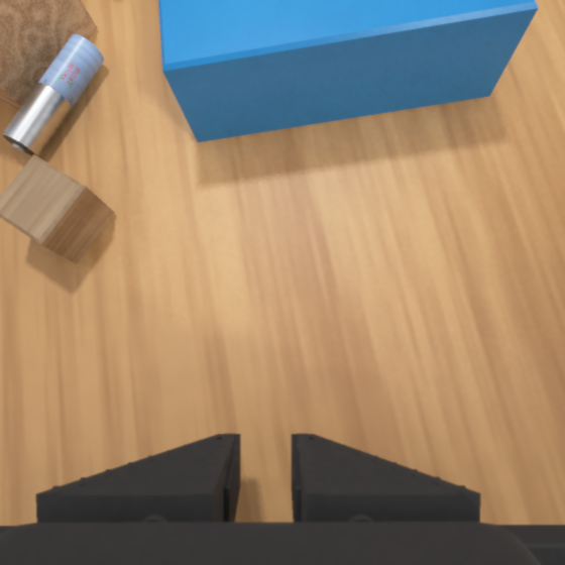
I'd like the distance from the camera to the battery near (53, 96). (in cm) 17.4 cm
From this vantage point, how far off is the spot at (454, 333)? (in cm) 15.1 cm
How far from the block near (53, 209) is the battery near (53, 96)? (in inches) 2.2 in
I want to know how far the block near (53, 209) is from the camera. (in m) 0.148 m
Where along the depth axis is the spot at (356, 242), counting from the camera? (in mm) 162 mm
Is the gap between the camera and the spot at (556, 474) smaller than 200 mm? yep
